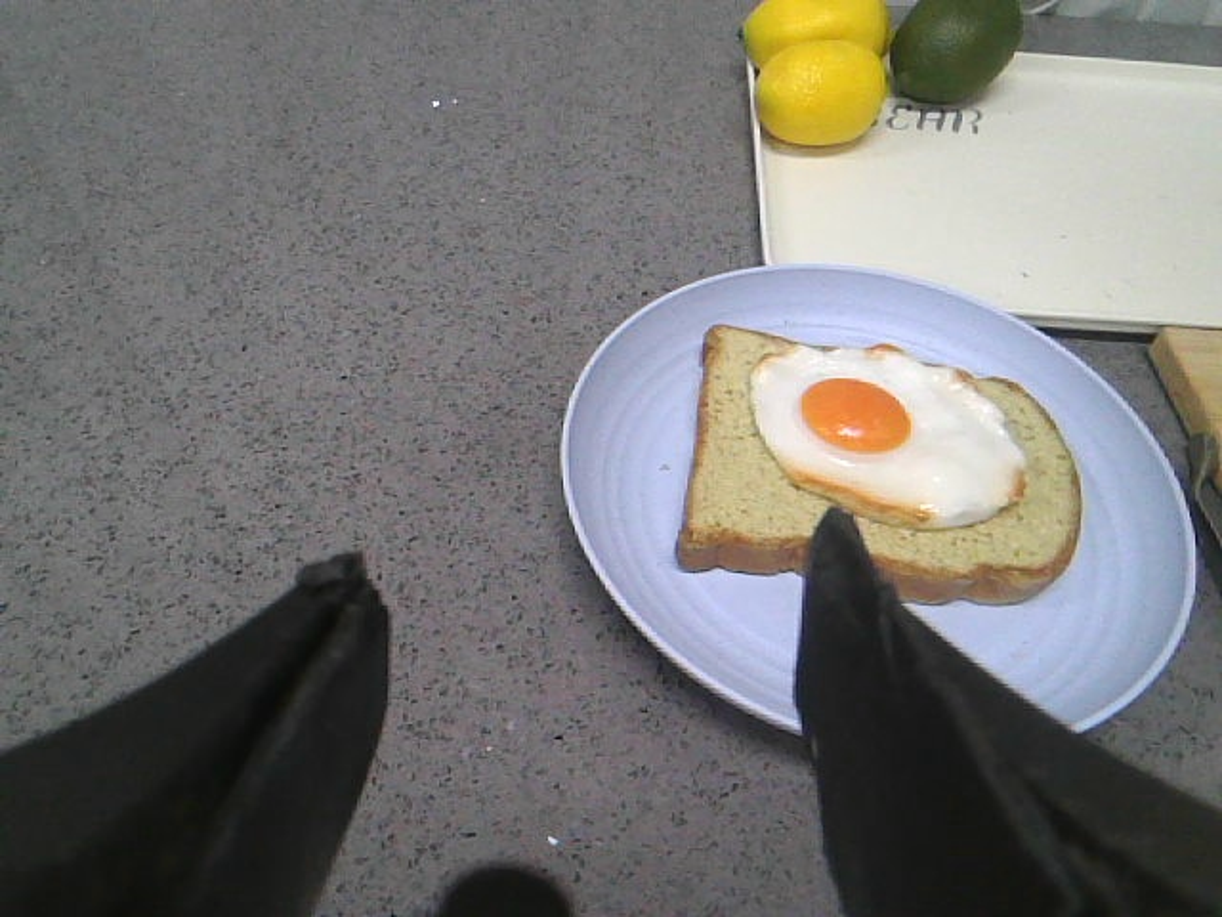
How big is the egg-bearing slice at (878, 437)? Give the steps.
Actual size ~ 9.1 cm
Edges: (760, 437), (1009, 437)
Size in pixels = 1009 - 760 = 249 px
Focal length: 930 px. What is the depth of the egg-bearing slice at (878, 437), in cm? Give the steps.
Depth = focal length * actual size / size in pixels = 930 * 9.1 / 249 = 34.0 cm
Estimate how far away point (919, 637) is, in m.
0.09
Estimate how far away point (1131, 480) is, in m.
0.35
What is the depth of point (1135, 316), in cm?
43.4
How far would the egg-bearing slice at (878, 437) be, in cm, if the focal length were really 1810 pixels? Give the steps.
Depth = focal length * actual size / size in pixels = 1810 * 9.1 / 249 = 66.1 cm
